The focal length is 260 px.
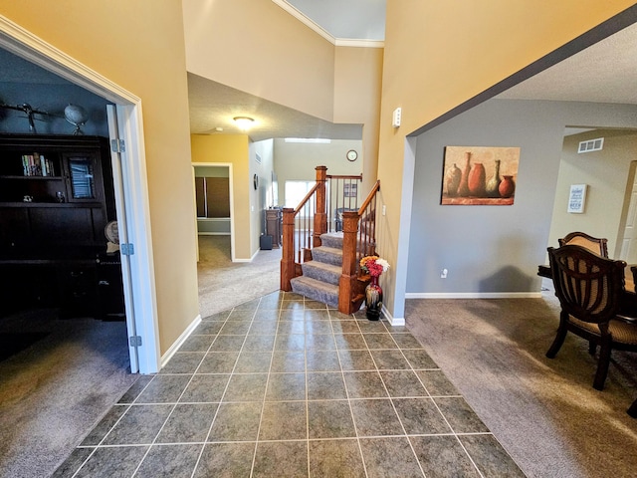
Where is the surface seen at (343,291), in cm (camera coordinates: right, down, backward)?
(32, 65, -324)

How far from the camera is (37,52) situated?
1.15 metres

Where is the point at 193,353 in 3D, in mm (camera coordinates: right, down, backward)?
(-1145, 1045, -2393)

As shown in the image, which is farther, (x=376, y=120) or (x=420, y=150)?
(x=376, y=120)

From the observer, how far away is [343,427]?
163 centimetres

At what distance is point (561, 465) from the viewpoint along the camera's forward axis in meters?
1.42

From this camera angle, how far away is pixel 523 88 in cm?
305

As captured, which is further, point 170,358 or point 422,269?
point 422,269

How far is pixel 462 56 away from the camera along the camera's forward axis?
1630mm

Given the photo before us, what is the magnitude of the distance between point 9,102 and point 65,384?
3.06 metres

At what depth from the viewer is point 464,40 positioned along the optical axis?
1.61m

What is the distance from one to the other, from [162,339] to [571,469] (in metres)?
2.84

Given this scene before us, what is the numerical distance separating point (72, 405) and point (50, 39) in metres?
2.20

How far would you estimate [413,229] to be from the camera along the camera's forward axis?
144 inches

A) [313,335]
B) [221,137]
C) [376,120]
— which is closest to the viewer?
[313,335]

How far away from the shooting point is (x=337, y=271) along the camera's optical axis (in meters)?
3.67

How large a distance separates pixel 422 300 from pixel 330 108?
336 centimetres

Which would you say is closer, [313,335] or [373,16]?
[313,335]

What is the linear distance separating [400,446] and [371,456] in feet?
0.63

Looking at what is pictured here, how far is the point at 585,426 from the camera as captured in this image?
5.47 ft

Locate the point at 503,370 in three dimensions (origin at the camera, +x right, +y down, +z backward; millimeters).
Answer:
(1567, 1119, -2215)

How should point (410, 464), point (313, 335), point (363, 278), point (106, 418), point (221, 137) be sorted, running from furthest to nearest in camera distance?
point (221, 137) > point (363, 278) > point (313, 335) > point (106, 418) > point (410, 464)

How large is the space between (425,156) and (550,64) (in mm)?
2400
